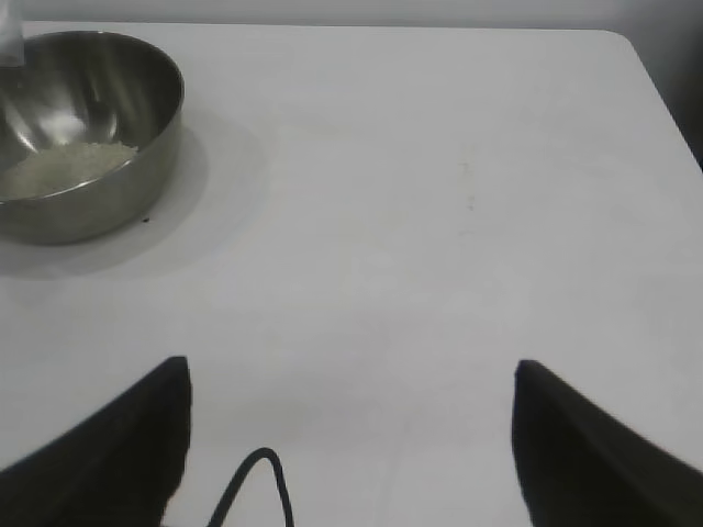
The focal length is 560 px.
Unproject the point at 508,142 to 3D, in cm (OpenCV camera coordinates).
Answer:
(14.5, -10.4, 53.7)

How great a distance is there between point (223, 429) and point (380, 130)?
32.1cm

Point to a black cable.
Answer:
(232,485)

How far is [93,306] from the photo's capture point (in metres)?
0.41

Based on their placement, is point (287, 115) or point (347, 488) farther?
point (287, 115)

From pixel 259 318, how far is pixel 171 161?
0.479 feet

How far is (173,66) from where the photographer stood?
45.1cm

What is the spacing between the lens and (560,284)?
0.43 metres

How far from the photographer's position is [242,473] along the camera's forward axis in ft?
1.09

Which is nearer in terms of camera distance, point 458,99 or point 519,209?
point 519,209

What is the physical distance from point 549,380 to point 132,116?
1.579 feet

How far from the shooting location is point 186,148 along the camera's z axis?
1.731ft

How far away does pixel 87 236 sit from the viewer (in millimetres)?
418

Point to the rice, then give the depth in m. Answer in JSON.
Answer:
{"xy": [66, 167], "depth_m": 0.497}

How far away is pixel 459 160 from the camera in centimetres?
52.0

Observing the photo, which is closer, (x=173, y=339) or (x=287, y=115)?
(x=173, y=339)

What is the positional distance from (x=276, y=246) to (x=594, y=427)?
0.37 meters

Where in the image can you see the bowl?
[122, 165]

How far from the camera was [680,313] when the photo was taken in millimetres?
410

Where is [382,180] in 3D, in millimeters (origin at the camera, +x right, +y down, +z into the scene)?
(25, -63, 501)
